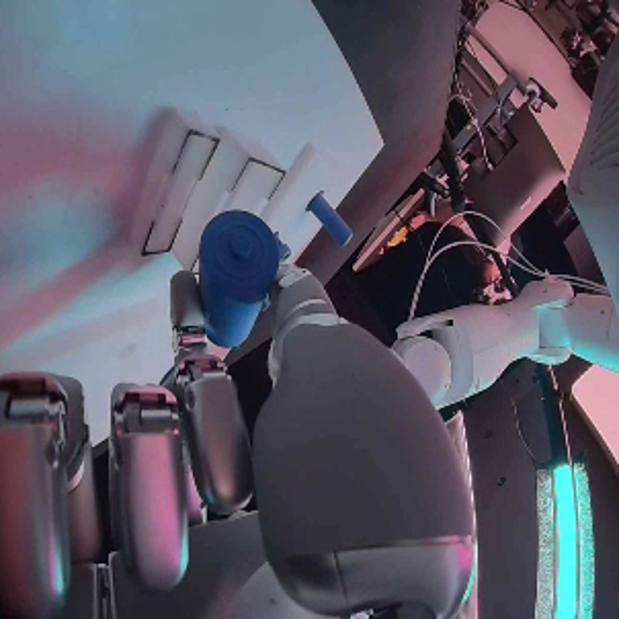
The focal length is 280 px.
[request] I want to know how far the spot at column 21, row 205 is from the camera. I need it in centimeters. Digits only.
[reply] 5.8
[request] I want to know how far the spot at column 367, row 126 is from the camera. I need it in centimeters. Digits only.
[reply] 24.7
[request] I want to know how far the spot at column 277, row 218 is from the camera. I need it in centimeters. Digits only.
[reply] 22.1
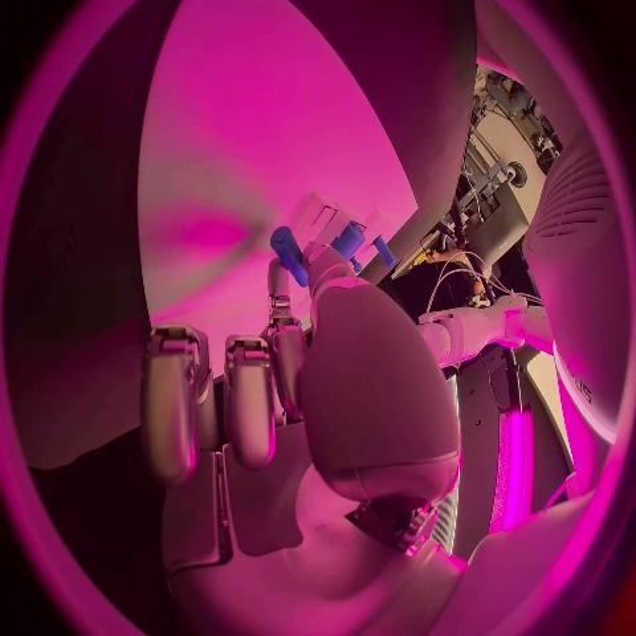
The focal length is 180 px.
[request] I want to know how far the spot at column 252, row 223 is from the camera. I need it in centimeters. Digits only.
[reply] 11.0
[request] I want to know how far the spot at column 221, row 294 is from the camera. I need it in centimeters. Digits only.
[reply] 14.6
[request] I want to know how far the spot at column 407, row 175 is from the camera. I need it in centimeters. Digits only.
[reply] 17.6
